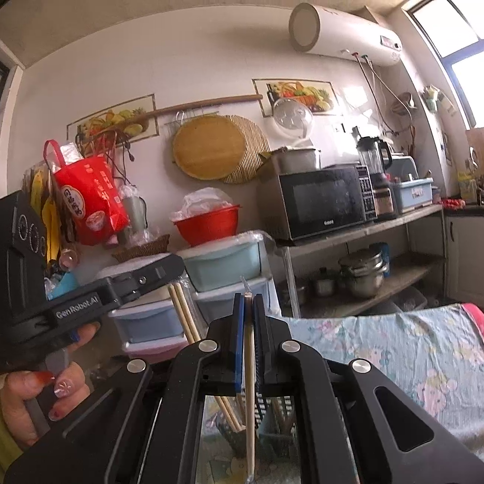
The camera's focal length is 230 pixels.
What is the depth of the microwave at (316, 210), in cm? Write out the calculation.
Real size ≈ 26.3 cm
Edge pixels: (316, 170), (317, 235)
Apparent size = √((317 − 316)² + (235 − 170)²) = 65 px
Depth = focal length × real size / apparent size = 230 × 26.3 / 65 = 93.1 cm
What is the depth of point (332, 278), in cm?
113.1
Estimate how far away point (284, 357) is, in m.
0.075
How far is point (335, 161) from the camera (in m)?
1.275
